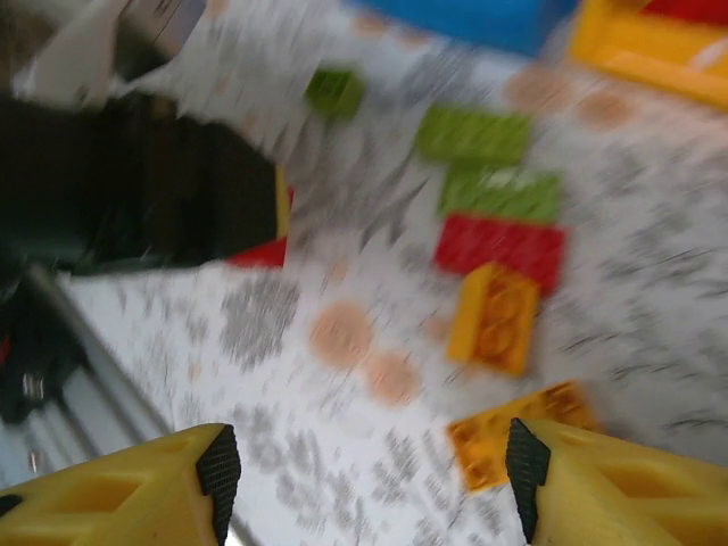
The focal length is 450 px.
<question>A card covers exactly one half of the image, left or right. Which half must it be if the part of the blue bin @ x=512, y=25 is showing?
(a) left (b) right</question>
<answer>(a) left</answer>
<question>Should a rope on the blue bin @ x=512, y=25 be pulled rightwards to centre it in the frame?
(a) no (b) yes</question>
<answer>(a) no</answer>
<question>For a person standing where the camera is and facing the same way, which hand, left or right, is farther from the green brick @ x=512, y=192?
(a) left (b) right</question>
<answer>(a) left</answer>
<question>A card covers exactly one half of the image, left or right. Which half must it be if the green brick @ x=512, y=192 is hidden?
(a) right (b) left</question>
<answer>(a) right</answer>
